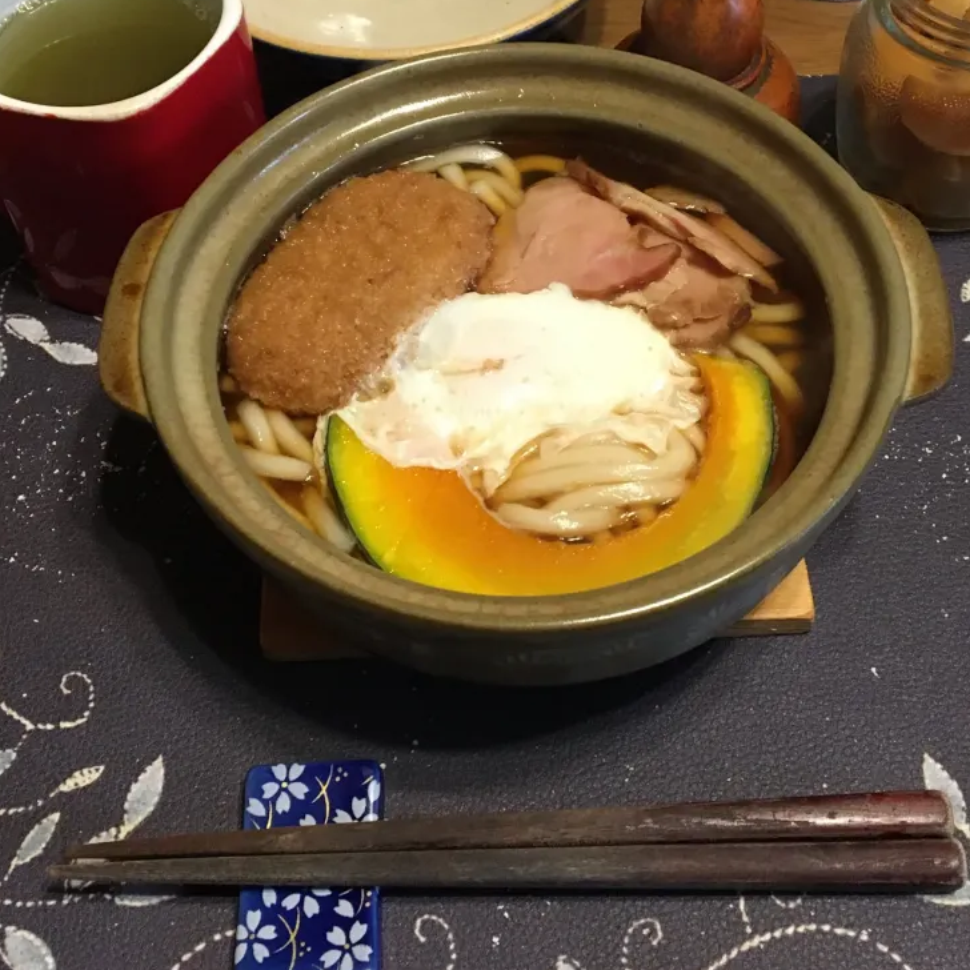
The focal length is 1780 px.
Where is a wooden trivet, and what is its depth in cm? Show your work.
Position in the image: (325, 644)
Edges: (261, 632), (813, 608)
Size in the image = sqrt((813 - 261)^2 + (632 - 608)^2) = 553 px
True size ≈ 15.1 cm
Distance = focal length * true size / size in the image = 1780 * 15.1 / 553 = 48.6 cm
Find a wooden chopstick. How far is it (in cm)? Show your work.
Position in the image: (574, 865)
Edges: (48, 872), (961, 865)
Size in the image = sqrt((961 - 48)^2 + (872 - 865)^2) = 913 px
True size ≈ 22.9 cm
Distance = focal length * true size / size in the image = 1780 * 22.9 / 913 = 44.6 cm
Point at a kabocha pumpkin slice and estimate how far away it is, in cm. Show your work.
Position in the image: (534, 565)
Edges: (359, 541), (766, 473)
Size in the image = sqrt((766 - 359)^2 + (541 - 473)^2) = 413 px
True size ≈ 10.8 cm
Distance = focal length * true size / size in the image = 1780 * 10.8 / 413 = 46.5 cm
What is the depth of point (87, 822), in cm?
47.0
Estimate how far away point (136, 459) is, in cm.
53.6
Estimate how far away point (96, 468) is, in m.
0.536
